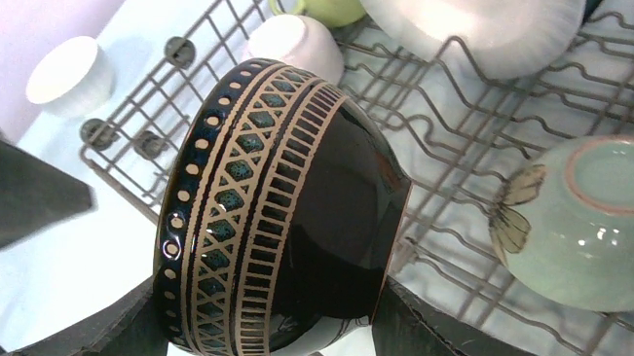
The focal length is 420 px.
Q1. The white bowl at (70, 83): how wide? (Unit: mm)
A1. 106mm.

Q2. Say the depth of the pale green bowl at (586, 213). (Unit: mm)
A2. 229mm.

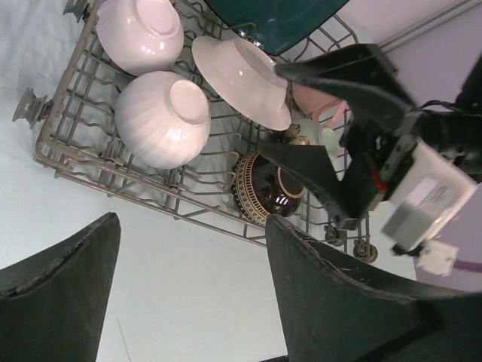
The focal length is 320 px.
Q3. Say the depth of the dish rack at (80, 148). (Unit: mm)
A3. 347mm.

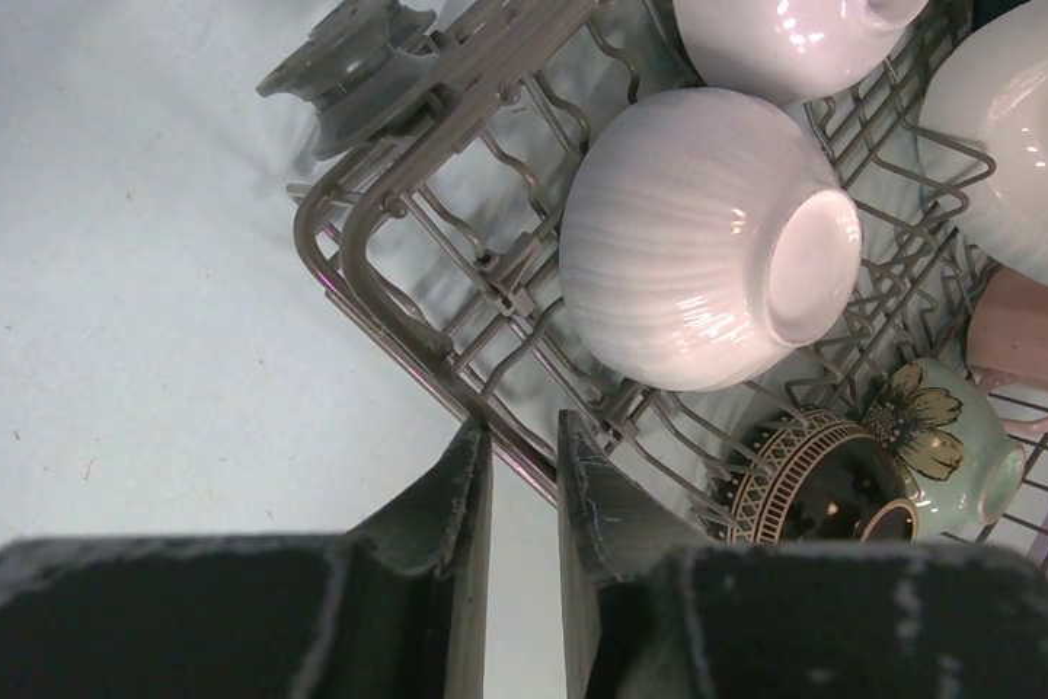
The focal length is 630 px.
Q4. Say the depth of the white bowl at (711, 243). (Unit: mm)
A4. 197mm.

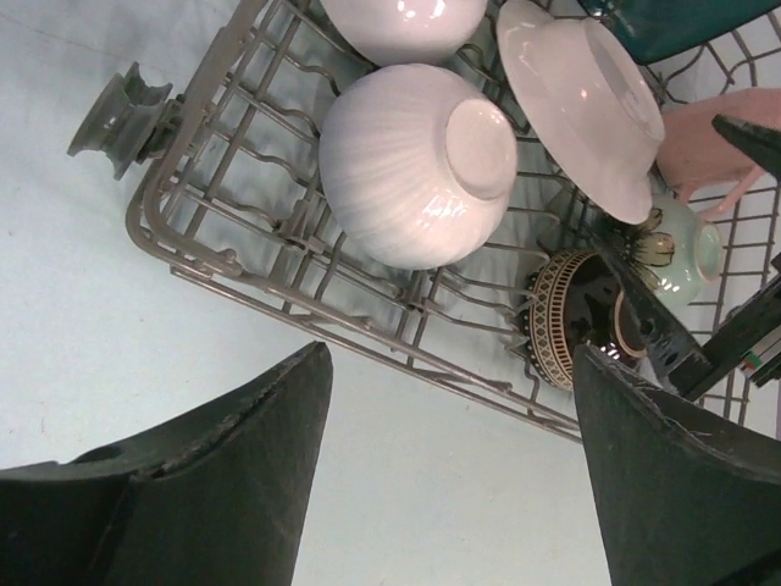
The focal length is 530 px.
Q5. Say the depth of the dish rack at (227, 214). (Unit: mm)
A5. 251mm.

